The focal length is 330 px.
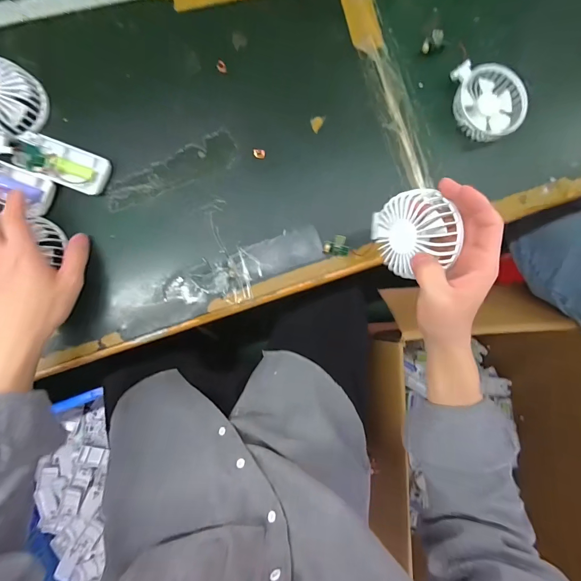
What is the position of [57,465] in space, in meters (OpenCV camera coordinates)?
(-0.612, 0.463, 0.951)

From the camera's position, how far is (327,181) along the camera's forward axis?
0.42m

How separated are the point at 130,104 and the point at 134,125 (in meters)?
0.03

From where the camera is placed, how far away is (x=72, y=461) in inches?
36.03

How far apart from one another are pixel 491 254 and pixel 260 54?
0.38 m

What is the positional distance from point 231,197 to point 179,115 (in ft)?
0.40

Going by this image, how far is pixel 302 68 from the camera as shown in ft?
1.38

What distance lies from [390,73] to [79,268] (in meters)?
0.45

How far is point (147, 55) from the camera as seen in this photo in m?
0.42

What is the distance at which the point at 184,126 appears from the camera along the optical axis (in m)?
0.42

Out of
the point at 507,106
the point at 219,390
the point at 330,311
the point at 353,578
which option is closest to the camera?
the point at 353,578

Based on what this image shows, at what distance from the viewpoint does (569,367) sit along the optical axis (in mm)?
674

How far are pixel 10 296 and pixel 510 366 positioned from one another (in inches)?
40.38

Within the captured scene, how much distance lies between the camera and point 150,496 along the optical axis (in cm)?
43.4

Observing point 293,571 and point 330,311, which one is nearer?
point 293,571

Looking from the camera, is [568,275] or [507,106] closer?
[507,106]

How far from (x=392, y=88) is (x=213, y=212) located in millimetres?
286

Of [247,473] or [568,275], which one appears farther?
[568,275]

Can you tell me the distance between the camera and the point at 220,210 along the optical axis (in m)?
0.42

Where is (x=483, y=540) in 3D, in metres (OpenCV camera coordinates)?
(0.178, 0.229, 0.297)

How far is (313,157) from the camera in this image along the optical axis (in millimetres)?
422

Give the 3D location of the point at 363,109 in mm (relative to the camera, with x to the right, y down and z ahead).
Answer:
(98, -239, 425)

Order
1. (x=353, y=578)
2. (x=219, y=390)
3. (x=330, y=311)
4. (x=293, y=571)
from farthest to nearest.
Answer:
(x=330, y=311) → (x=219, y=390) → (x=293, y=571) → (x=353, y=578)
